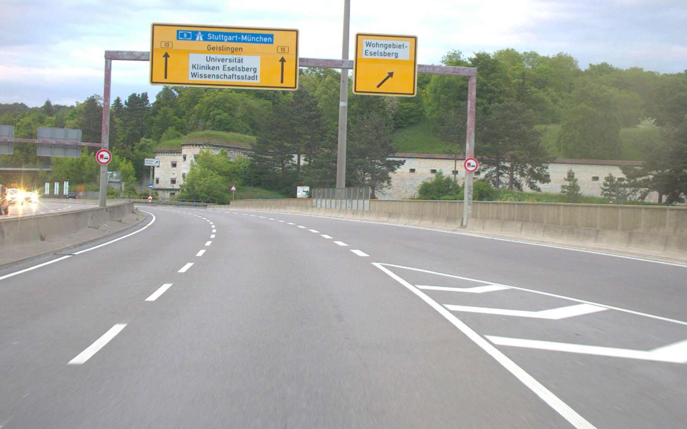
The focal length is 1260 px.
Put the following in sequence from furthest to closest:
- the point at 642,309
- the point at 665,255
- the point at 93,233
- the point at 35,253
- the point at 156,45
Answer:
the point at 156,45 → the point at 93,233 → the point at 665,255 → the point at 35,253 → the point at 642,309

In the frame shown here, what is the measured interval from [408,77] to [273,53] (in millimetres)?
5400

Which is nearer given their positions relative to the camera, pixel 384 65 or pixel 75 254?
pixel 75 254

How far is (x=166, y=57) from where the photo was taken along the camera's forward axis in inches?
1916

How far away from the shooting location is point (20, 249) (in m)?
26.3

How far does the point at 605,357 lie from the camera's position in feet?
38.0

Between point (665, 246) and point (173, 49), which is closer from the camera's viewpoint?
point (665, 246)

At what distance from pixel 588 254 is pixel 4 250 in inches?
536

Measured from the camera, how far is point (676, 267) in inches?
999

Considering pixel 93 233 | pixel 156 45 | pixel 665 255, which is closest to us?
pixel 665 255

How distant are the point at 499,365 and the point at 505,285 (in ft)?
29.4

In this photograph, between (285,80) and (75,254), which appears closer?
(75,254)

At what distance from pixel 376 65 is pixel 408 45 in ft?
4.93

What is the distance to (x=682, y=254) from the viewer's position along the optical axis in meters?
28.5

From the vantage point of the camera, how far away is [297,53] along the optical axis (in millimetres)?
49077

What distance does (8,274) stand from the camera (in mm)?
21065

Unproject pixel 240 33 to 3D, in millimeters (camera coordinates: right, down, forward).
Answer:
(-4013, -7020, 48888)

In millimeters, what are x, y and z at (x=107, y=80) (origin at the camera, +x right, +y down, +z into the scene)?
(-9113, -5157, 48539)

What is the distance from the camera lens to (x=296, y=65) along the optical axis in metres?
49.1

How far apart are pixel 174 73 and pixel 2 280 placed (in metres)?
29.8

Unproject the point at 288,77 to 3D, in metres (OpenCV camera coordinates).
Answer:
(-2.15, -5.33, 49.11)

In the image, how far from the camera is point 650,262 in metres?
26.8

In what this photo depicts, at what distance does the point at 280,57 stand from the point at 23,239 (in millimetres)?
22797
